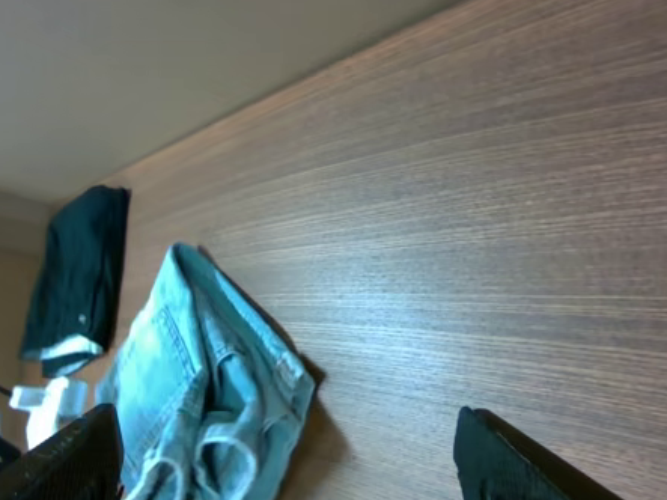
**Question:** Estimate the camera's range to the spot at pixel (134, 271).
**Answer:** Its depth is about 64.7cm.

**Question:** Tell me how far into the scene the spot at pixel (521, 365) sits, measured from the camera.
**Answer:** That's 27.6cm.

**Question:** What is the Euclidean distance between the spot at pixel (634, 64) and the spot at pixel (521, 365)?
**Answer:** Around 17.1cm, point to point.

**Question:** Which is nearer to the camera, would you say: the spot at pixel (335, 208) or the spot at pixel (634, 64)?
**Answer:** The spot at pixel (634, 64) is nearer.

